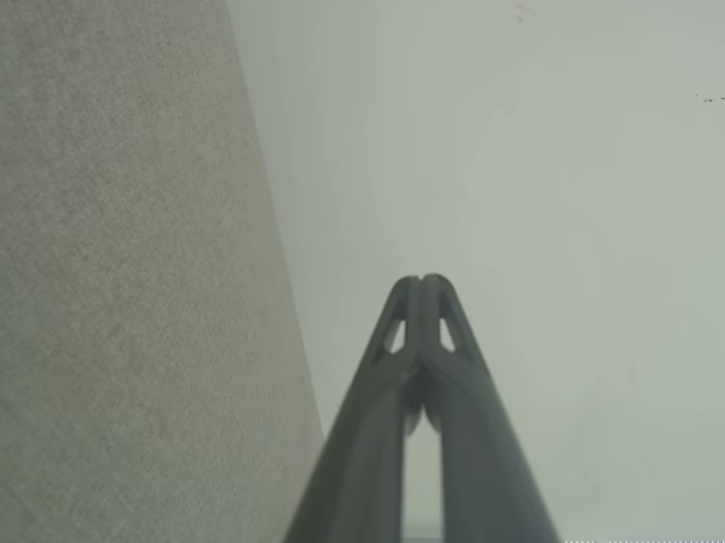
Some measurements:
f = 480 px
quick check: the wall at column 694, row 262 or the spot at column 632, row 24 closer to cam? It looks like the spot at column 632, row 24 is nearer.
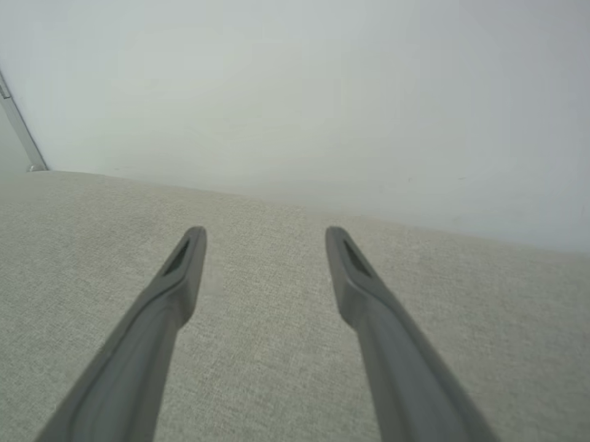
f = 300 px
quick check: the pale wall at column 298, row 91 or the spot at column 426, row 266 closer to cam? It looks like the spot at column 426, row 266 is nearer.
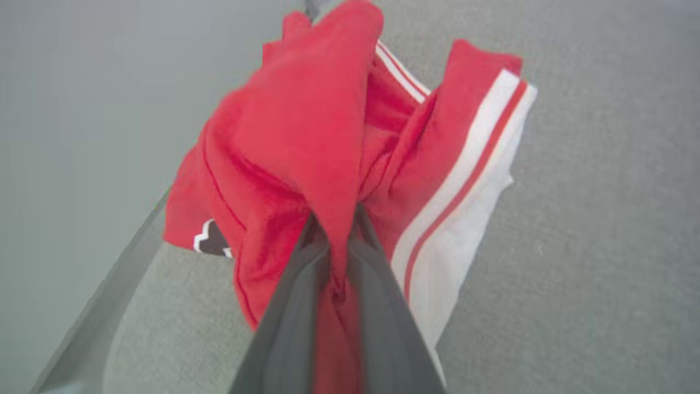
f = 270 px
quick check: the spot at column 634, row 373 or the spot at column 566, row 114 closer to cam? It looks like the spot at column 634, row 373 is nearer.
